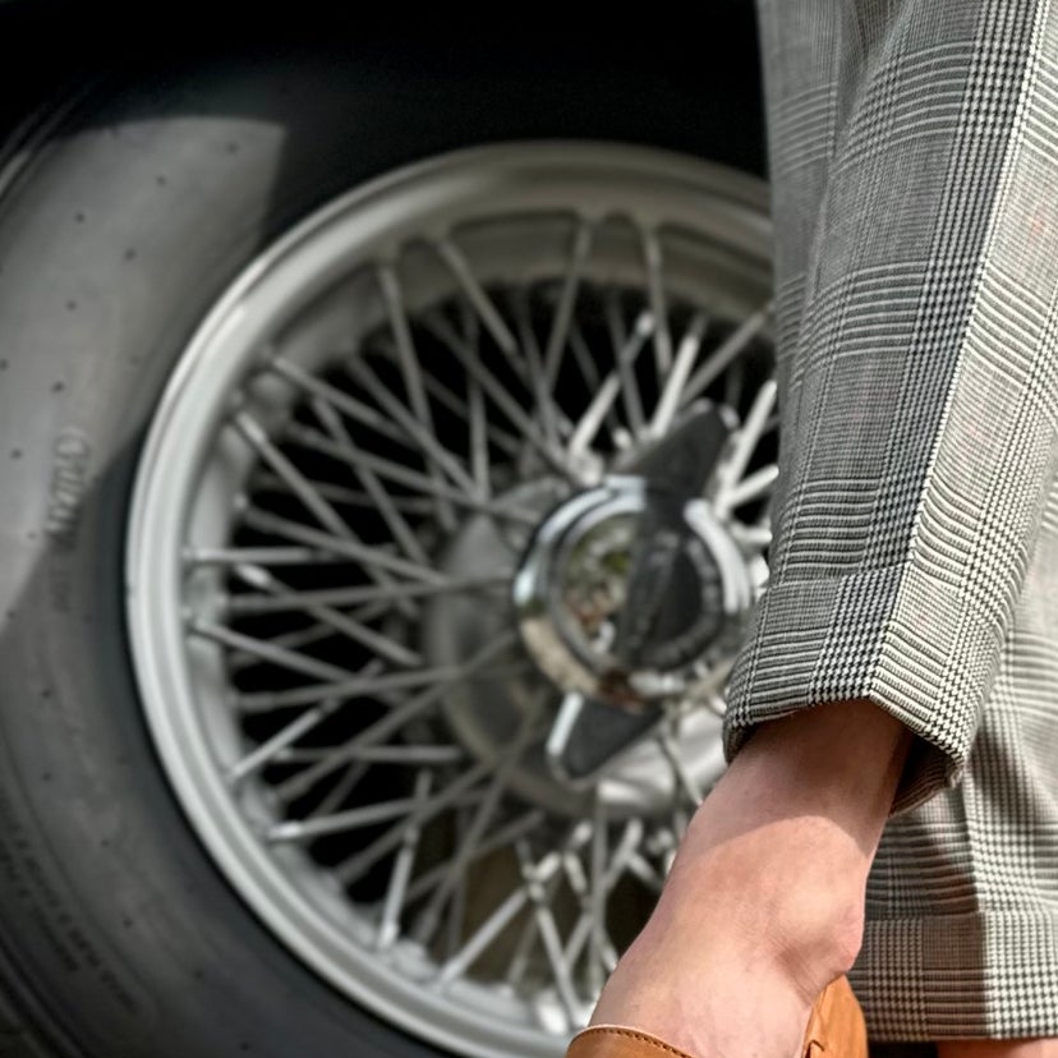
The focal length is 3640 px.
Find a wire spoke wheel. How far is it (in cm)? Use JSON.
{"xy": [460, 573], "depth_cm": 174.7}
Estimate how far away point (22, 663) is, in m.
1.570
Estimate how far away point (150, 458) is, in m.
1.620
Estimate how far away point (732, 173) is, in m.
1.745
